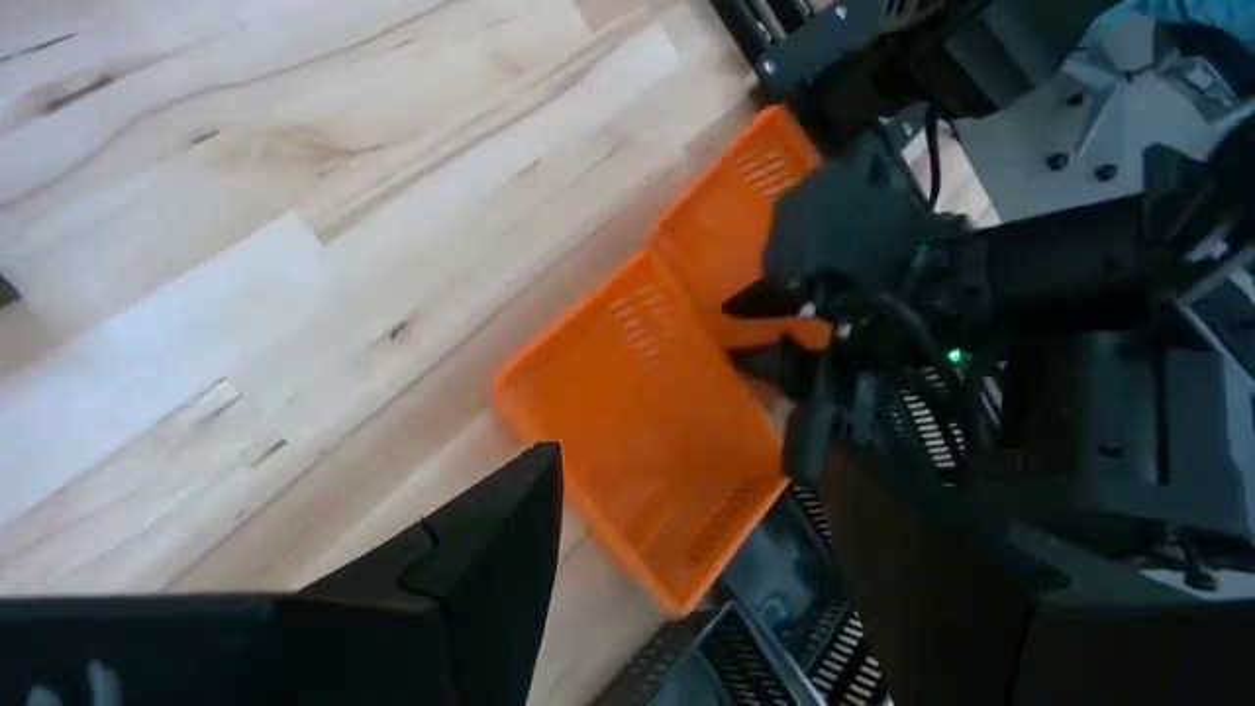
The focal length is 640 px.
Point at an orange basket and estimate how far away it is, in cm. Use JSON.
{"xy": [624, 389], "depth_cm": 36.8}
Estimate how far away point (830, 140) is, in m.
0.464
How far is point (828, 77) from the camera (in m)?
0.448
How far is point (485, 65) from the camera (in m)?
0.355
